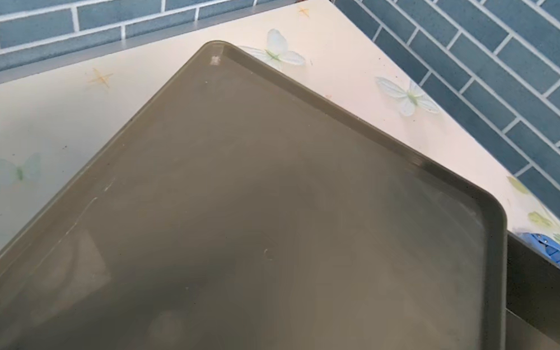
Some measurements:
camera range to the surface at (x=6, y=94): 398 mm
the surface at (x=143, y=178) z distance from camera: 168 mm
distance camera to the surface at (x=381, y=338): 162 mm
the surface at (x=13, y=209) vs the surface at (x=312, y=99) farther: the surface at (x=13, y=209)
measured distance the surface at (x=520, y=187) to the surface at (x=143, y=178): 592 mm
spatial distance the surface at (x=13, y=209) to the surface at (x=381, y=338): 344 mm
